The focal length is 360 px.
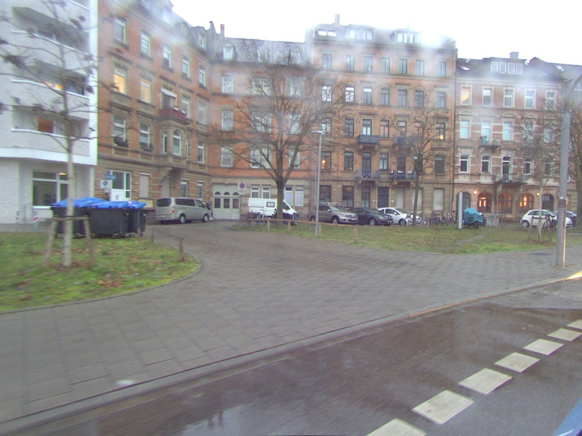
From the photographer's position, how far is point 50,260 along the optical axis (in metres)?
8.65

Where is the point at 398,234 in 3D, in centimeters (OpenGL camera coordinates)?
(550, -81, -1814)

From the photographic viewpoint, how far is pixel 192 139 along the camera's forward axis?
34911 mm

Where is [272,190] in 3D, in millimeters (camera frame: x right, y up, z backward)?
(-1865, 2729, -37987)

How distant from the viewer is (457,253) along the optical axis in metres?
11.2

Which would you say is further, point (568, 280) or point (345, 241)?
point (345, 241)

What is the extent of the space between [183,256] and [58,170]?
19649mm

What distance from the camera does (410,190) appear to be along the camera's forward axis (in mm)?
38905

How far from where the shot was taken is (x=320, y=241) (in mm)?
13914

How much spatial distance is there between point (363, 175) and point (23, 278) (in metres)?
33.6

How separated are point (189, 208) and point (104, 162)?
6.56 metres

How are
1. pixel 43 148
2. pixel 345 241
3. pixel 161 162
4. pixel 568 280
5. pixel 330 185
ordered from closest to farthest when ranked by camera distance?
1. pixel 568 280
2. pixel 345 241
3. pixel 43 148
4. pixel 161 162
5. pixel 330 185

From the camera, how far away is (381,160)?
3883cm

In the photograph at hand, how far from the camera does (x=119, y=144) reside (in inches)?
1076

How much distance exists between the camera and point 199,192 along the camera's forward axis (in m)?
37.2

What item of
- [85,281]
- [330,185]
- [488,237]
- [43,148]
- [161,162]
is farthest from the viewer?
[330,185]

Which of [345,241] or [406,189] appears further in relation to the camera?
[406,189]

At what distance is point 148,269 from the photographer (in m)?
8.03

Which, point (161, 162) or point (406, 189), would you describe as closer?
point (161, 162)

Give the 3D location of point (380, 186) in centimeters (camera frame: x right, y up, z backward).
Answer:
(983, 328, -3893)

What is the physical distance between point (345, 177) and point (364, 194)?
582 centimetres

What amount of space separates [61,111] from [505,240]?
17325mm

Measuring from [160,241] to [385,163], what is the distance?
97.8ft
